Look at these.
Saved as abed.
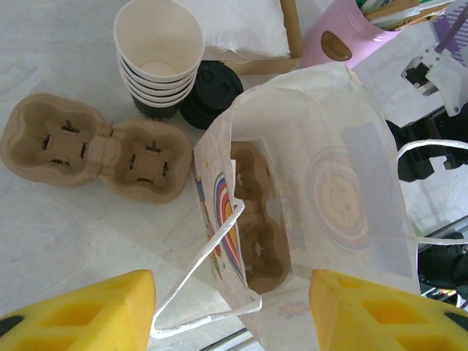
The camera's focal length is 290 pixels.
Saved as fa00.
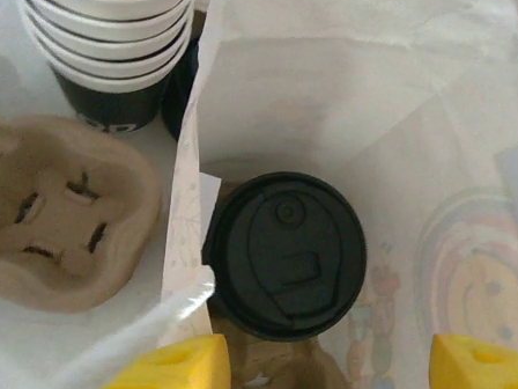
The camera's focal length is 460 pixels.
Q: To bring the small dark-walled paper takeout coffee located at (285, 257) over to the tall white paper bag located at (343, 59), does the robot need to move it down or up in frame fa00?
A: up
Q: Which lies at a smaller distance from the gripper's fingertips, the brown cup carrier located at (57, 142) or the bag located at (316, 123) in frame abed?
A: the bag
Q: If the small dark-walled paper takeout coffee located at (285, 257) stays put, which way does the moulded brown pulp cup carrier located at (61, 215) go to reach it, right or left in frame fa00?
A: right
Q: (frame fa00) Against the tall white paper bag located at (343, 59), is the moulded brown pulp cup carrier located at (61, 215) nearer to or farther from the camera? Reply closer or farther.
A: farther
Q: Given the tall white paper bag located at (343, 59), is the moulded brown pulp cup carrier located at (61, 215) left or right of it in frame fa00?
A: left
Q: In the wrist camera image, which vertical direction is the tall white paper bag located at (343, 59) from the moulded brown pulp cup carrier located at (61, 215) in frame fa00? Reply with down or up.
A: up
